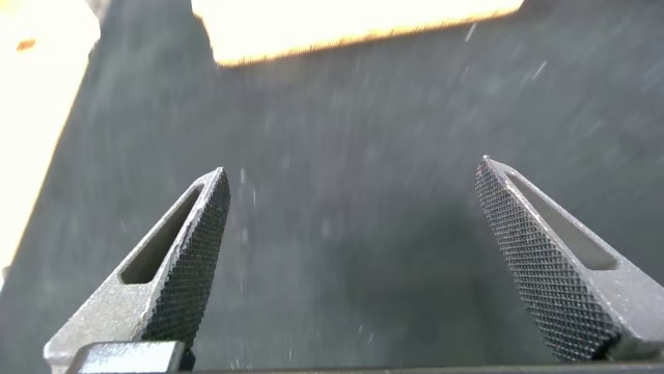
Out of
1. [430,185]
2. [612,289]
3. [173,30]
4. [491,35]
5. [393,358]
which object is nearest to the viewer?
[612,289]

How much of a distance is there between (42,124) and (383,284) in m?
0.42

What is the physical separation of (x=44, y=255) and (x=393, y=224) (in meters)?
0.30

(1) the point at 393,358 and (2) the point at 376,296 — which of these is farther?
(2) the point at 376,296

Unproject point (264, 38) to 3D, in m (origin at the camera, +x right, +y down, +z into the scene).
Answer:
(-0.073, -0.174, 0.396)

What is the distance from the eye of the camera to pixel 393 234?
265 mm

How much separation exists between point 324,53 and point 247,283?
11.15 inches

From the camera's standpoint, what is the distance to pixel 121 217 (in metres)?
0.30

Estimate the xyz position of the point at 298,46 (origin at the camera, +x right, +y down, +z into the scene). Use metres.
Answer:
(-0.033, -0.170, 0.409)

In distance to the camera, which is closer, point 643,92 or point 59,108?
point 643,92

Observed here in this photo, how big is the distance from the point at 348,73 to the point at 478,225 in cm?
21.9

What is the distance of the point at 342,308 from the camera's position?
238 millimetres

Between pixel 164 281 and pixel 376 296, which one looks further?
pixel 376 296

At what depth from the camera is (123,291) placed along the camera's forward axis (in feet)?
0.23

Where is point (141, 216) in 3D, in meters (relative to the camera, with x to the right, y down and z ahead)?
(-0.164, 0.028, 0.298)

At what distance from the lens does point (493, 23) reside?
402 mm

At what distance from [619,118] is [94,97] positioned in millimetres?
558

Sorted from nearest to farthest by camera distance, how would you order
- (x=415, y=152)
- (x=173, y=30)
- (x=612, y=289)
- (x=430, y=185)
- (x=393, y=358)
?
(x=612, y=289)
(x=393, y=358)
(x=430, y=185)
(x=415, y=152)
(x=173, y=30)

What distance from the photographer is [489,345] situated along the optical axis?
215 millimetres

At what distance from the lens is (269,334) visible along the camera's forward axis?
0.23 meters

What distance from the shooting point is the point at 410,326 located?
0.23 metres

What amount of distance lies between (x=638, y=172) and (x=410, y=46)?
0.824 feet

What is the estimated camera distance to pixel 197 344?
0.23m
